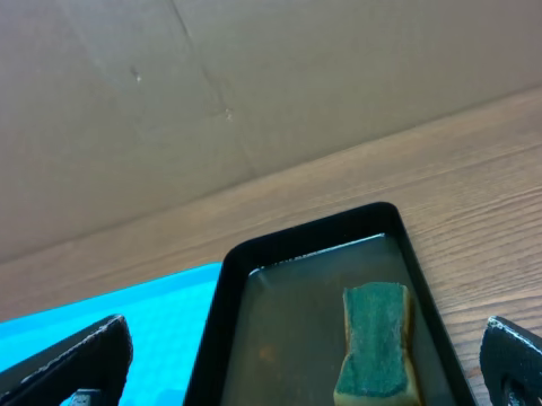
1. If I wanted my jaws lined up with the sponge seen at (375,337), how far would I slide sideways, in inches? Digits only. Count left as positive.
-1.9
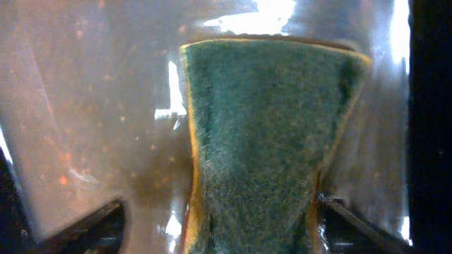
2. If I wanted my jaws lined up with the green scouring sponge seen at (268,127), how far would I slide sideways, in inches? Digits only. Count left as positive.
-0.7
